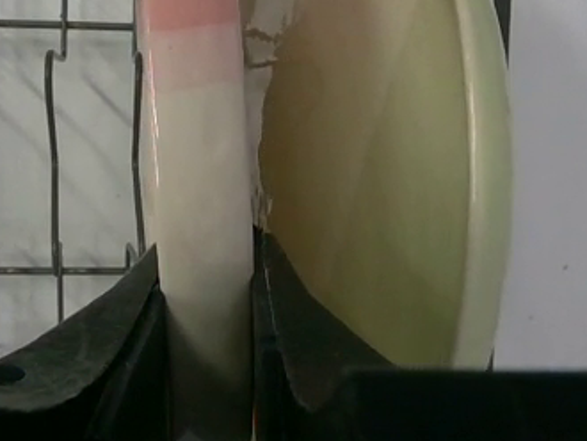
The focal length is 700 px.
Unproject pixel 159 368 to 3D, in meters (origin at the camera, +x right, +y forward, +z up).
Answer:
(-0.018, 0.097, -0.020)

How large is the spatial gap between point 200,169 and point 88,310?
0.088 ft

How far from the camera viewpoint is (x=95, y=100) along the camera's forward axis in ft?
1.045

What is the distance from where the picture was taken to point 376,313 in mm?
167

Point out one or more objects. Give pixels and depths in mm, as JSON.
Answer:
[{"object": "cream-green plate", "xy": [381, 93], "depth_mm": 158}, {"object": "pink-cream plate", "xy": [191, 93], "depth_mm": 106}]

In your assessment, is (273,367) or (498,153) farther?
(498,153)

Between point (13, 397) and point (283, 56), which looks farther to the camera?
point (283, 56)

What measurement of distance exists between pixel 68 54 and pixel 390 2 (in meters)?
0.204

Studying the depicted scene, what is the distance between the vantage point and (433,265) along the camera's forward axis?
14.5cm

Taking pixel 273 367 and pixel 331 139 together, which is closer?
pixel 273 367

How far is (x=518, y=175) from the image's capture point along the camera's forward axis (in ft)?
1.189

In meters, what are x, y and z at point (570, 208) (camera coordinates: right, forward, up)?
(0.139, 0.362, 0.006)

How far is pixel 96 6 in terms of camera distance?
0.310 metres

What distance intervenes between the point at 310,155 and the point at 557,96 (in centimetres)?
21.0

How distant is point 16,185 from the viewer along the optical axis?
0.320 m

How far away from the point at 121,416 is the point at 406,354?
0.095m

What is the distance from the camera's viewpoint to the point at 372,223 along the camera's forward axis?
0.539ft

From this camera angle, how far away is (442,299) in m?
0.143
